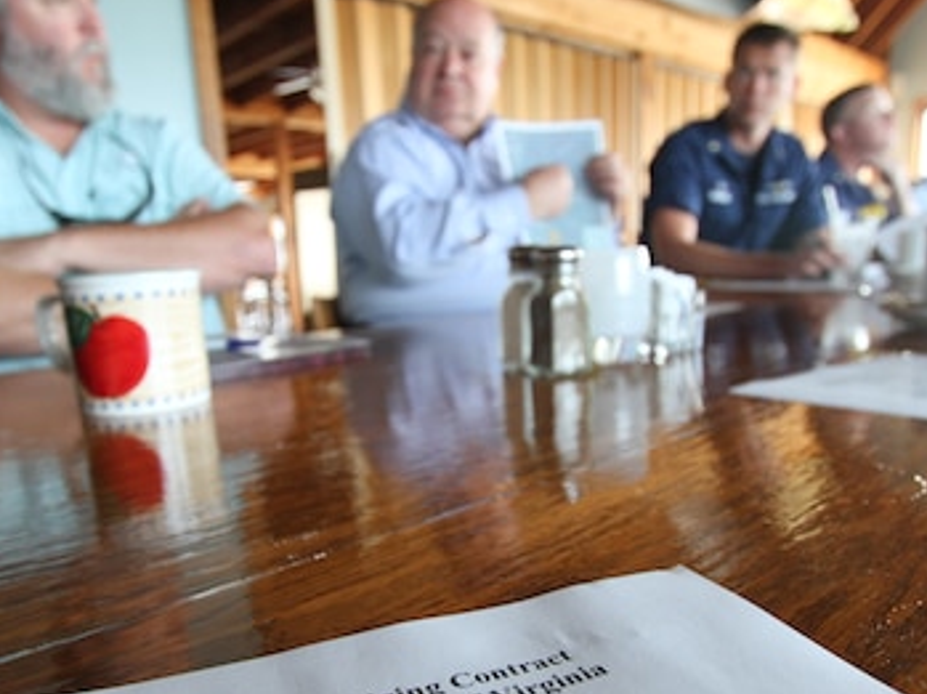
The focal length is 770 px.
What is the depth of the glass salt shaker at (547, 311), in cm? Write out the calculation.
Edge pixels: (541, 245), (548, 378)
True size ≈ 10.2 cm
Apparent size = √((548 - 541)² + (378 - 245)²) = 133 px
Distance from the camera = focal length · true size / apparent size = 770 · 10.2 / 133 = 59.1 cm
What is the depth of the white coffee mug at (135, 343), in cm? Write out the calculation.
Edge pixels: (67, 345), (207, 345)
True size ≈ 9.3 cm
Apparent size = 207 - 67 = 140 px
Distance from the camera = focal length · true size / apparent size = 770 · 9.3 / 140 = 51.2 cm
